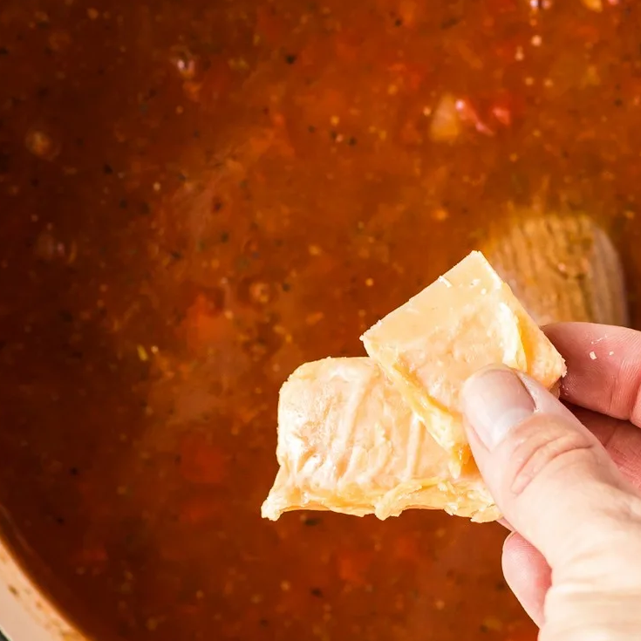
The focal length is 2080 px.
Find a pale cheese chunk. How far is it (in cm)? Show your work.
Position in the image: (363, 450)
Edges: (281, 412), (498, 513)
Apparent span = √((498 − 281)² + (513 − 412)²) = 239 px
Actual span ≈ 5.3 cm
Distance = focal length × actual span ÷ apparent span = 2080 × 5.3 ÷ 239 = 46.1 cm
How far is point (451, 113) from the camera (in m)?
0.530
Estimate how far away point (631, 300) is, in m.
0.536
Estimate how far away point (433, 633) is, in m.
0.543
